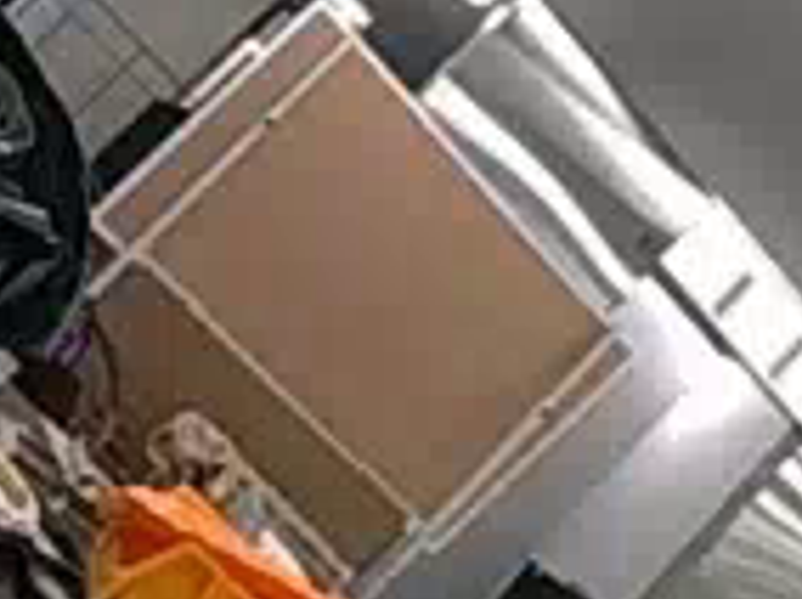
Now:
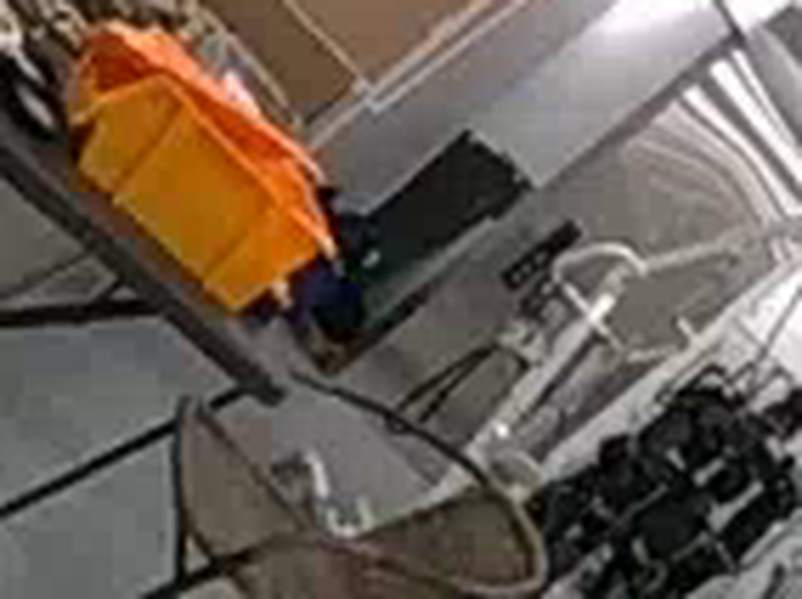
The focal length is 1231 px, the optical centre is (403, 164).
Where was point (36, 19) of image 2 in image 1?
[59, 487]
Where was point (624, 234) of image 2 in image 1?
out of view
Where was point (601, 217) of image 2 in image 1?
out of view
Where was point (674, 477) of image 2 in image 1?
out of view
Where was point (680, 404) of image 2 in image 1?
out of view
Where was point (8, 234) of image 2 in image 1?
out of view
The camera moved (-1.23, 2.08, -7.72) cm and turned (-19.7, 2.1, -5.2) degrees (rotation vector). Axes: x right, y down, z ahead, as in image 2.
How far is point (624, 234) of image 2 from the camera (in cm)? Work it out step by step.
In image 1: out of view, so can't triangulate
Depth by eye ~ 520.0 cm
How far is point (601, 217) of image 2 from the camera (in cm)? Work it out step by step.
In image 1: out of view, so can't triangulate
Depth by eye ~ 514.9 cm
